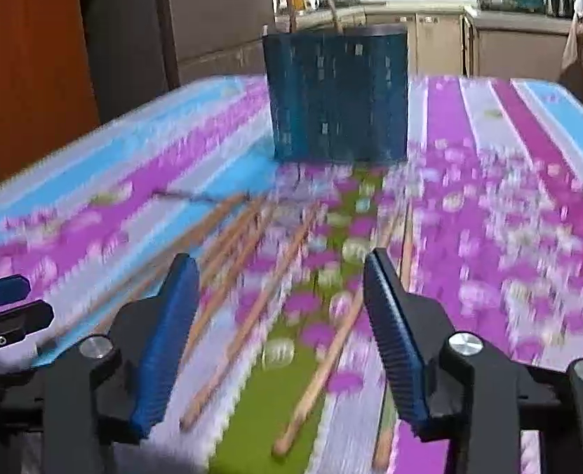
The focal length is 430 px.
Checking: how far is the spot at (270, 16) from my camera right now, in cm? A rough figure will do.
Roughly 136 centimetres

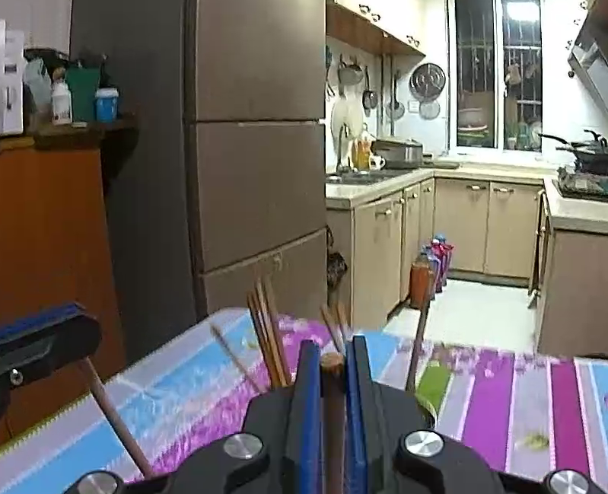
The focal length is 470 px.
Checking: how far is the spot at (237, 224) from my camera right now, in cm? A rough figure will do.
Roughly 115 centimetres

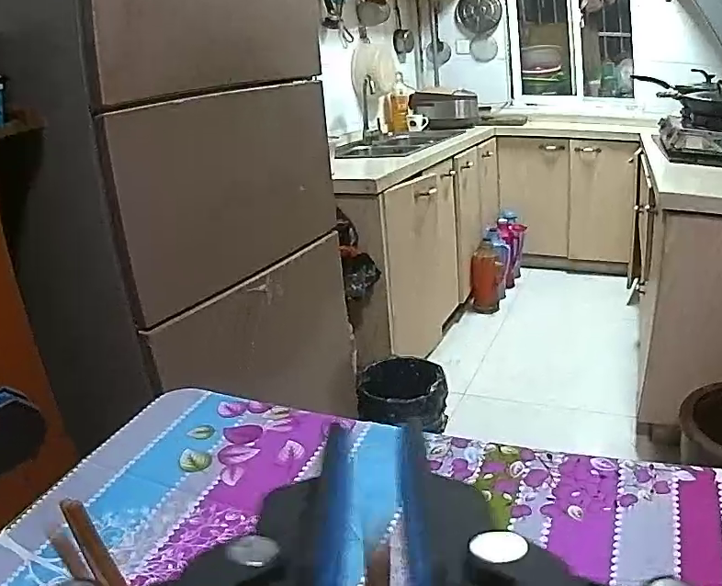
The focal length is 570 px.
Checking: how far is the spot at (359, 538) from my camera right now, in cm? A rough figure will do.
Roughly 46 centimetres

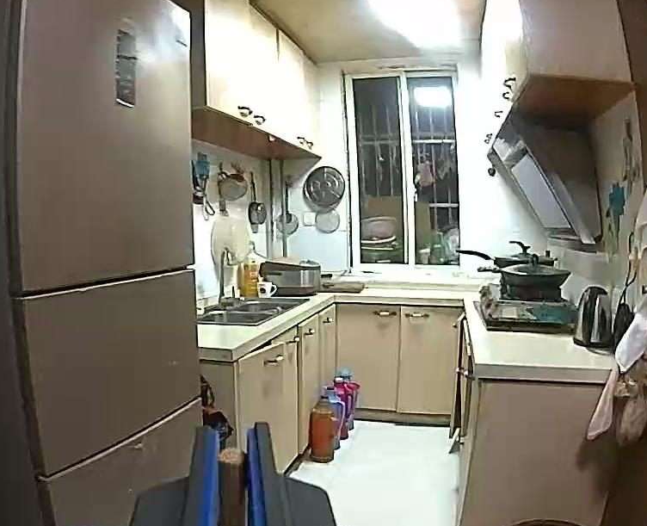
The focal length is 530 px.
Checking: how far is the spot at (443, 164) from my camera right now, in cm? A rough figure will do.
Roughly 353 centimetres

